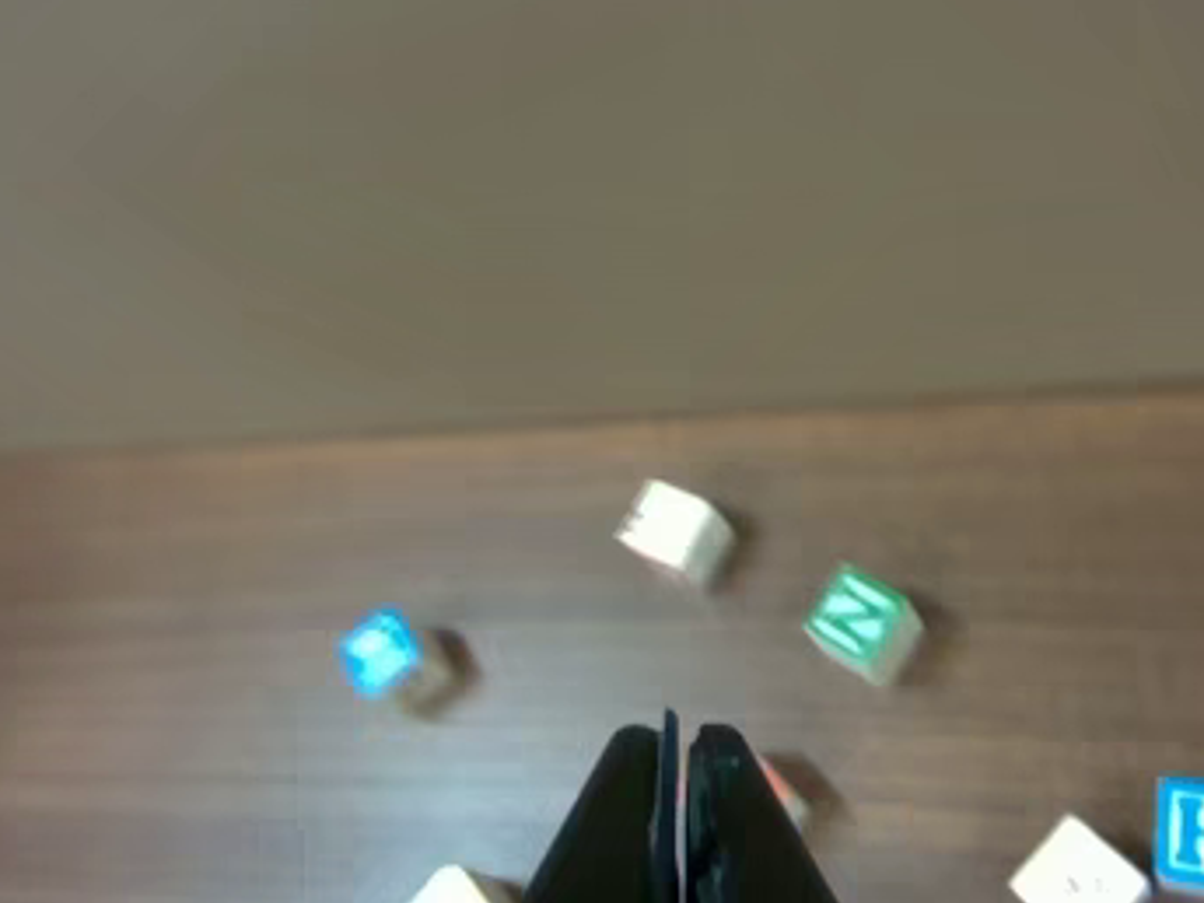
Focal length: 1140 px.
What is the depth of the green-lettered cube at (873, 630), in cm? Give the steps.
Real span: about 3.8 cm
Edge pixels: (823, 599), (909, 653)
Span in pixels = sqrt((909 - 823)^2 + (653 - 599)^2) = 102 px
Depth = focal length * real span / span in pixels = 1140 * 3.8 / 102 = 42.5 cm
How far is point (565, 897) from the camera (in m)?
0.064
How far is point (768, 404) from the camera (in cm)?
51.9
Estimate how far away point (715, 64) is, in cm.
34.3
